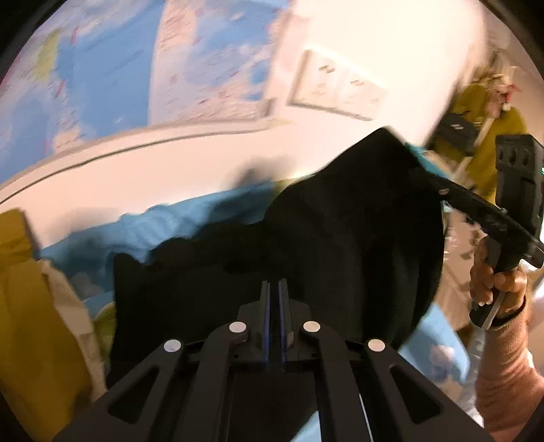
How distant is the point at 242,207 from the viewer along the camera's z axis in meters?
0.324

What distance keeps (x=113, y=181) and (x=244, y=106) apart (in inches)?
6.74

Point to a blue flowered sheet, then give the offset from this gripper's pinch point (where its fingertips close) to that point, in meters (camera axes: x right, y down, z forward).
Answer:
(163, 224), offset (-0.142, -0.045, 0.113)

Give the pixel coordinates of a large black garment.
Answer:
[322, 245]

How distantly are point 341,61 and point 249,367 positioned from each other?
34.2cm

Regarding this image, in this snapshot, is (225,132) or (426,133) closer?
(225,132)

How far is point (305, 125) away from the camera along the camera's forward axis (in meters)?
0.294

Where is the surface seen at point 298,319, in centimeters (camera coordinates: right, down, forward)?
(1.1, 3.8, 8.4)

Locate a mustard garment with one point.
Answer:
(31, 322)

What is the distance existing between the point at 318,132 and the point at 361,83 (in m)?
0.126

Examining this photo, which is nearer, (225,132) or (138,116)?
(138,116)

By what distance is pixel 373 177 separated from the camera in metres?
0.204

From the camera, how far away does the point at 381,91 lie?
0.313 meters

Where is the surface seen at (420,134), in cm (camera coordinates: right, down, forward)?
(62.4, -41.6, 64.2)

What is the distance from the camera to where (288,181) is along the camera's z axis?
37.4cm

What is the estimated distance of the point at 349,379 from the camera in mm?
46

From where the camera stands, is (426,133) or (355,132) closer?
(355,132)

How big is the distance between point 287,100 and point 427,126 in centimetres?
82.5

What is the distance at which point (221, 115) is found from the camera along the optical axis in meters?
0.195

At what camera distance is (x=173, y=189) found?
24.2 cm
